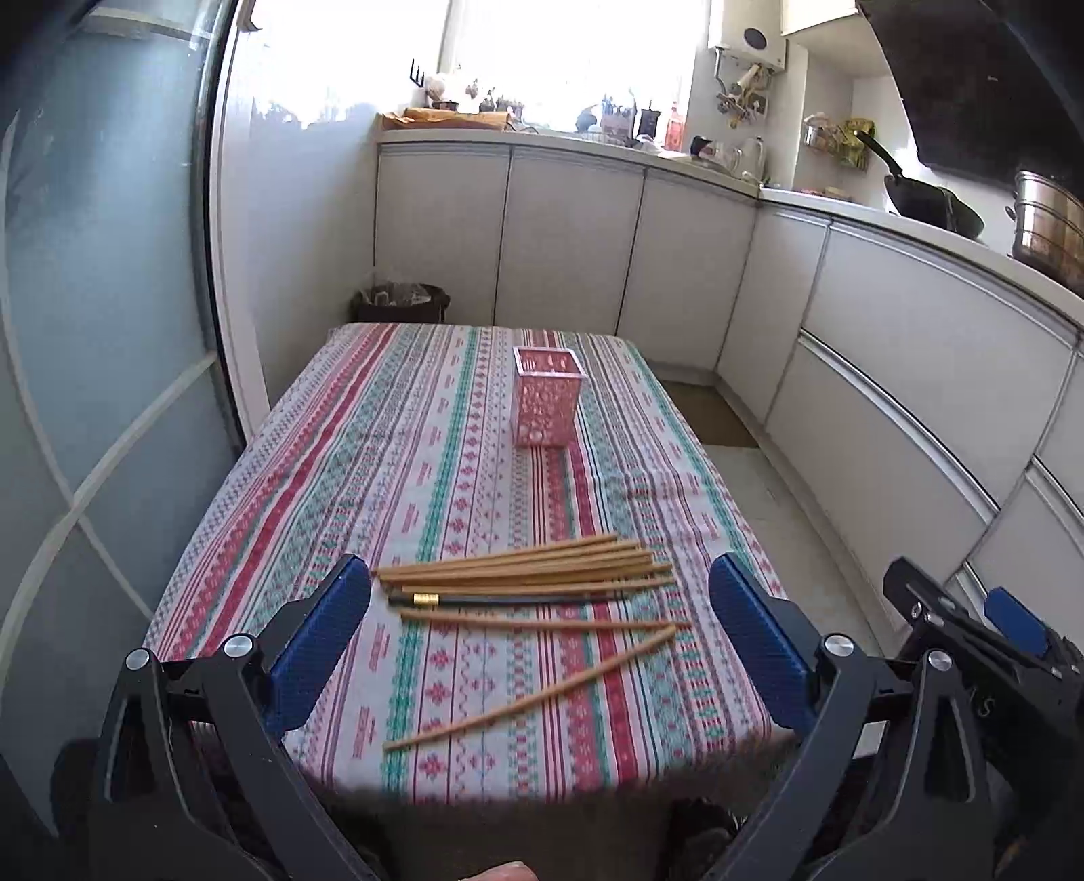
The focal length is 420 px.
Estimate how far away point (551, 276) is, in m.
1.219
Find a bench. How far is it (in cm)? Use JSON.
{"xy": [468, 758], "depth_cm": 20.7}
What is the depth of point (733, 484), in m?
1.016
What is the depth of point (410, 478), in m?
0.434
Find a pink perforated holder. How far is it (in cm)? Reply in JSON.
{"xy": [545, 397], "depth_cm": 47.1}
